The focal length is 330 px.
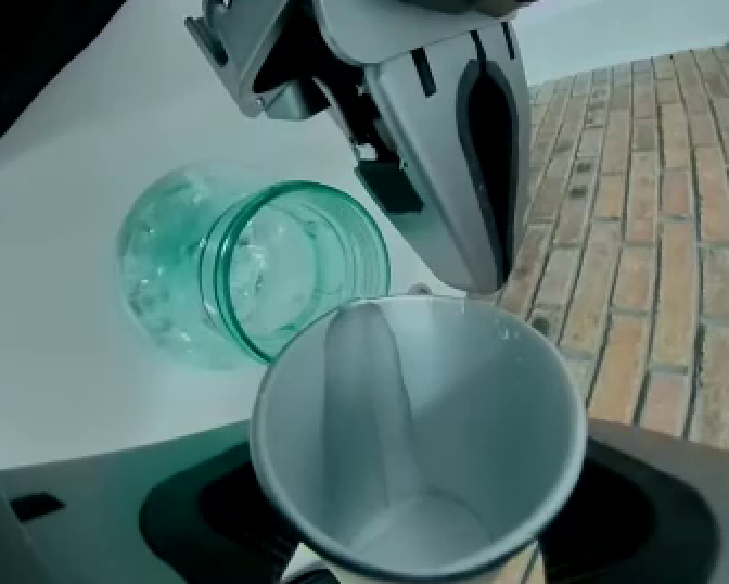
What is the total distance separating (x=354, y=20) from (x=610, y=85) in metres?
0.976

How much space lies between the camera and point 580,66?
72.3 cm

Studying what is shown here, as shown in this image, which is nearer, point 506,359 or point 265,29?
point 265,29

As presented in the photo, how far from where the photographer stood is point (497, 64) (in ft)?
0.335

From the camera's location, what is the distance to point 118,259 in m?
0.257

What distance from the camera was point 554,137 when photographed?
0.650 meters

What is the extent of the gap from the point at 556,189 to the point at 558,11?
651 mm

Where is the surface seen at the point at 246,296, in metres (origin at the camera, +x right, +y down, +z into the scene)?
(-0.120, 0.006, 0.332)

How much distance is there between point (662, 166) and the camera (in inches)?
16.18

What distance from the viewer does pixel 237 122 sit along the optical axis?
0.305 meters

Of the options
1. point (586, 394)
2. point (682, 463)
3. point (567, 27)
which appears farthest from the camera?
point (567, 27)

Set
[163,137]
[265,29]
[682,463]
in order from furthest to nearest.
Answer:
[163,137] → [265,29] → [682,463]

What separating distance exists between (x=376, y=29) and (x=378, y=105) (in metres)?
0.020

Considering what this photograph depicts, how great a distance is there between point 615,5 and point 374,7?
42.45 inches

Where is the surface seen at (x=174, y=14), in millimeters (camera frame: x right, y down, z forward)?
(-202, -266, 246)

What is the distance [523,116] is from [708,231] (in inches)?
17.97

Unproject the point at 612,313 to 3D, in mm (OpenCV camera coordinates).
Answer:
(328, 37, 366)

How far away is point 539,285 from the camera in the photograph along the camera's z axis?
47.1 cm

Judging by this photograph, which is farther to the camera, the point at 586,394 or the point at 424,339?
the point at 586,394

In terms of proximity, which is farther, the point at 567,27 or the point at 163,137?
the point at 567,27

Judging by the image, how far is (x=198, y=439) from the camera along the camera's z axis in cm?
8.9

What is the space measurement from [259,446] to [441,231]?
0.087 metres

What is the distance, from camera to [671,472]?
0.050 metres
